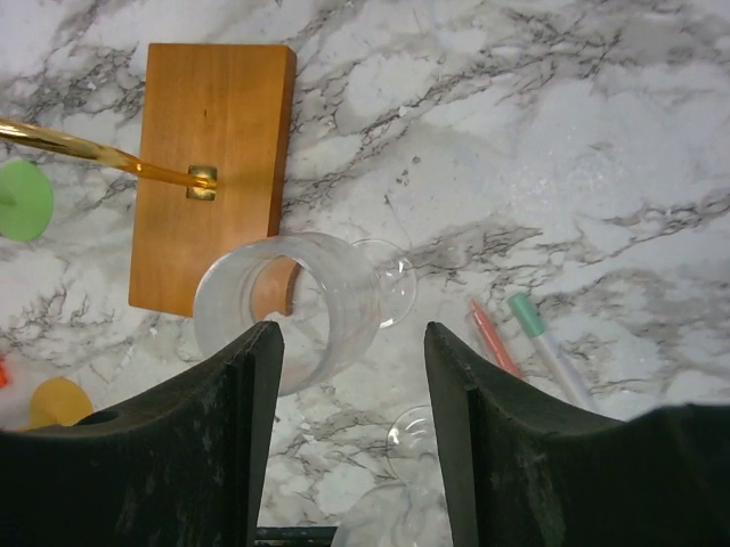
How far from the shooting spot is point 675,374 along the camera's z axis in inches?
11.48

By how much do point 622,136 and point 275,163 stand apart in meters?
0.240

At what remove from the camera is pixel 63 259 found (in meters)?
0.406

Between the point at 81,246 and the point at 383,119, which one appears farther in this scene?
the point at 81,246

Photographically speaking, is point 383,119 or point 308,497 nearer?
point 383,119

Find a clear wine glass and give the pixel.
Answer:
[291, 305]

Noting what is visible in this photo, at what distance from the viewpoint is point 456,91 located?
0.315m

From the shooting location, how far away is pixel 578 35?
29.4 centimetres

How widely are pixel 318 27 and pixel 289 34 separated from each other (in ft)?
0.080

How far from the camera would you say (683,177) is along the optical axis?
0.933ft

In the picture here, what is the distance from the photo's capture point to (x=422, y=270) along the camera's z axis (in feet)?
1.076

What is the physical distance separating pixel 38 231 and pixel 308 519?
1.164 ft

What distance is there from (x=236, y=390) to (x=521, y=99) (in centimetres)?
28.6

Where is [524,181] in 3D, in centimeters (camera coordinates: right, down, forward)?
(10.7, -6.6, 30.8)

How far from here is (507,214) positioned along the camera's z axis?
312mm

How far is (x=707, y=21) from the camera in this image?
10.89 inches

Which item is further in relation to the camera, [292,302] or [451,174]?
[292,302]

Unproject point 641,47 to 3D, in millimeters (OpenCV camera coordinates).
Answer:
(177, -149, 286)
